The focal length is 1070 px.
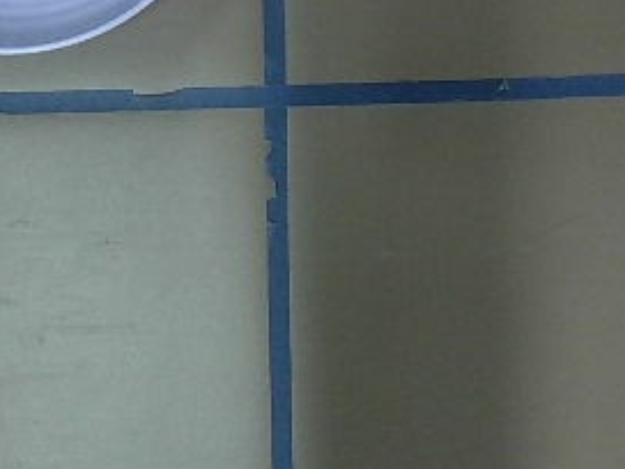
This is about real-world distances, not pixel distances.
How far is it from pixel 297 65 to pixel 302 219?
0.07 m

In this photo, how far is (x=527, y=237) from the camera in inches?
19.68

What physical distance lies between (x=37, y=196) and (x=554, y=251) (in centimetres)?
24.0

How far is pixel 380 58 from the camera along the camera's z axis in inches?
18.96

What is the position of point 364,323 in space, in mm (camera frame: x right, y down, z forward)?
(24, 41, 503)

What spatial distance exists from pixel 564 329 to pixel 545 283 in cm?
2.4

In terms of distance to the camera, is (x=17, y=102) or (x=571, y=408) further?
(x=571, y=408)

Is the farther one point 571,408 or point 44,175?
point 571,408

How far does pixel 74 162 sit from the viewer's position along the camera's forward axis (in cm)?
48.1

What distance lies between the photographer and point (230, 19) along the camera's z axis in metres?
0.47

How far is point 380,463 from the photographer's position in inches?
20.29

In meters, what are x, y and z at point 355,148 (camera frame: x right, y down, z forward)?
(0.019, -0.039, 0.488)

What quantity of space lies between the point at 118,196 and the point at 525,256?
0.19 metres

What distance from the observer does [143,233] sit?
489 millimetres

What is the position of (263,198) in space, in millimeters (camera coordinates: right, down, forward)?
(-23, -16, 490)

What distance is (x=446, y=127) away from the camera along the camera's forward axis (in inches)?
19.25

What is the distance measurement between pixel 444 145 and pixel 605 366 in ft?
0.43

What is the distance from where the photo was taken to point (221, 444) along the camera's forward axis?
51.0cm

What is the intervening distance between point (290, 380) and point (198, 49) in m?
0.16

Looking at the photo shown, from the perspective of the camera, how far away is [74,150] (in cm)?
48.0
